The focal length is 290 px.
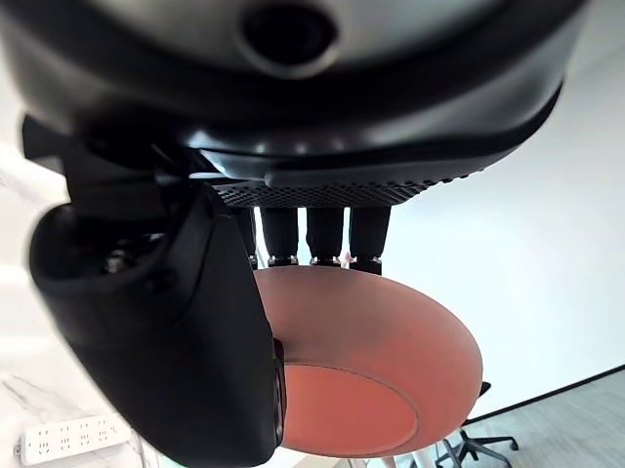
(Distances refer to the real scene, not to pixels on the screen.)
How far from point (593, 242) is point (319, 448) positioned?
1.322 m

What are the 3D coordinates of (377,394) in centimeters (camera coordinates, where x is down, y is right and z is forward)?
(6.9, 3.0, 13.4)

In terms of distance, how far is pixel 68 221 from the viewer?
0.051m

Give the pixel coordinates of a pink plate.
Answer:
(376, 374)

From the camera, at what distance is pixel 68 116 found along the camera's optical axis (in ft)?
0.145

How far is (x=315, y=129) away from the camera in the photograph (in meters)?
0.050

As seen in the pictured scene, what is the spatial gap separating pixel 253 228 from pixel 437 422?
116mm

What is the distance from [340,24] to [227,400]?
0.072m

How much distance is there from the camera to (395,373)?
4.42 inches

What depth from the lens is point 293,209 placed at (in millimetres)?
137

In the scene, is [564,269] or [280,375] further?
[564,269]

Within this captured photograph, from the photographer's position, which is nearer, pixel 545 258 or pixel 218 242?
pixel 218 242

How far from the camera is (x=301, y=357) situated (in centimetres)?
11.3

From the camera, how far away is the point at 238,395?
0.067 metres

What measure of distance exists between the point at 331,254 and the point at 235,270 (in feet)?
0.247

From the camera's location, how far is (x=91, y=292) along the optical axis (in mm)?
45

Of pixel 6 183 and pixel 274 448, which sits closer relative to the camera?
pixel 274 448

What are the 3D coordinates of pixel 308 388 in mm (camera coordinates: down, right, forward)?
(72, -2, 147)
